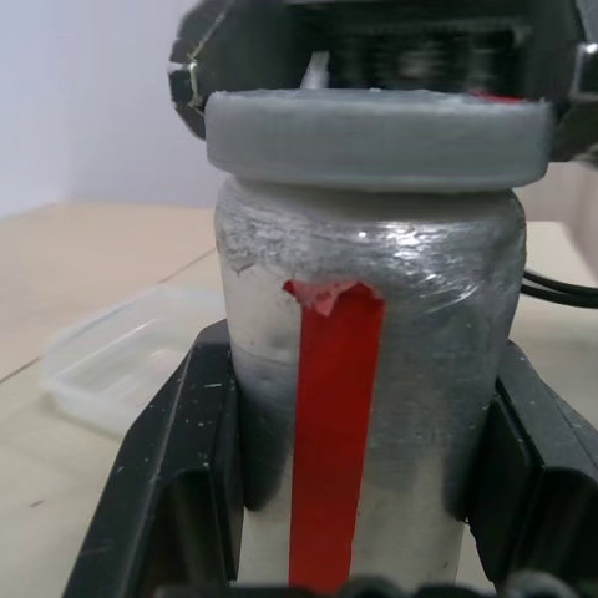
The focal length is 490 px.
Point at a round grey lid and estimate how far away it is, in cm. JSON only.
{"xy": [374, 140], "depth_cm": 5.3}
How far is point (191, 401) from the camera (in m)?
0.07
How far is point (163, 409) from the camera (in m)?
0.07
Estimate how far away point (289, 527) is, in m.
0.07
